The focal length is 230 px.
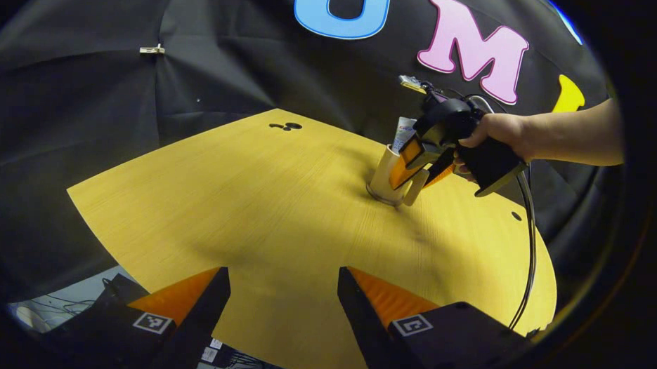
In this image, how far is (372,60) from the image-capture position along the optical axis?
1.851 feet

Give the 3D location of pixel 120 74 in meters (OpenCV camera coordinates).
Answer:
(-0.627, -0.393, 0.389)

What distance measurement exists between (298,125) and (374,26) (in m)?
0.426

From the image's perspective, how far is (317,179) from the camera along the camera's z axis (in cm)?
44.3

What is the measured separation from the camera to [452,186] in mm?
609

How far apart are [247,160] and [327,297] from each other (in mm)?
325

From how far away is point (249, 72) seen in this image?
65.2cm

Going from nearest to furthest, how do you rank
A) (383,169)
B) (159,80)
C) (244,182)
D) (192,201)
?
(192,201), (244,182), (383,169), (159,80)

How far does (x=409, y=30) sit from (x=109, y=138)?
3.309 feet

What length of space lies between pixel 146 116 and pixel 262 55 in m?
0.479

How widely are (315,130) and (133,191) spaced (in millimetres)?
539

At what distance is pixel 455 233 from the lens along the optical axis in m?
0.403

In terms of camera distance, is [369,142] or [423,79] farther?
[369,142]

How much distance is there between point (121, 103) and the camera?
1.467 ft

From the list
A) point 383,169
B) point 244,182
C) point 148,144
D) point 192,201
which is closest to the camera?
point 192,201

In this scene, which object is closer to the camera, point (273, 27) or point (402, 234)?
point (402, 234)

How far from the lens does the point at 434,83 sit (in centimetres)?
56.4

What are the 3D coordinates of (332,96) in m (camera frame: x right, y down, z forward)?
(0.023, -0.324, 0.685)

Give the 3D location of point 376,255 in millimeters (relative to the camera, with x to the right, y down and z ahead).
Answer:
(72, 115, 307)

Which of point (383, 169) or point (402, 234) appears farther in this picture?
point (383, 169)

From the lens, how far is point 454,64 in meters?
0.501

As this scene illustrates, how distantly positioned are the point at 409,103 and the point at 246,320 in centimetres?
71.3

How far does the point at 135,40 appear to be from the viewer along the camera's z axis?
36.6 centimetres
